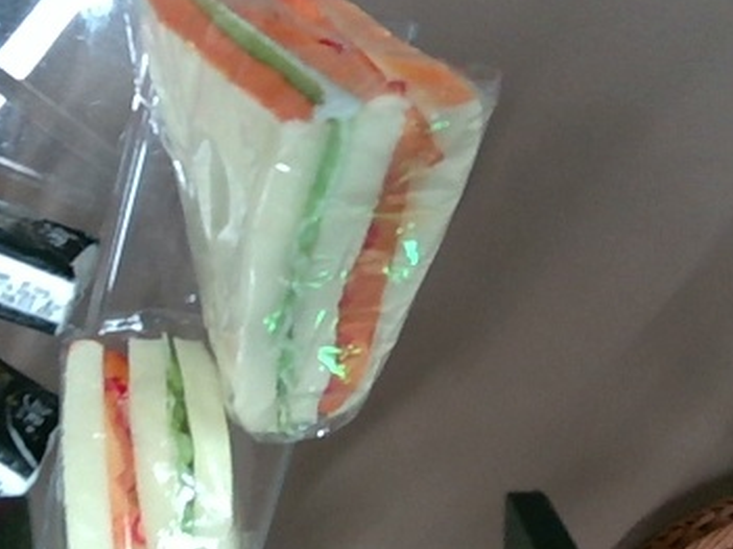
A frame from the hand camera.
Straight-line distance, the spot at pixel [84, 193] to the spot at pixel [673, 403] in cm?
34.9 cm
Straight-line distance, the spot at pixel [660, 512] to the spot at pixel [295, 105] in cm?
43.2 cm
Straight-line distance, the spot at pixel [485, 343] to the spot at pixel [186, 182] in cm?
27.2 cm
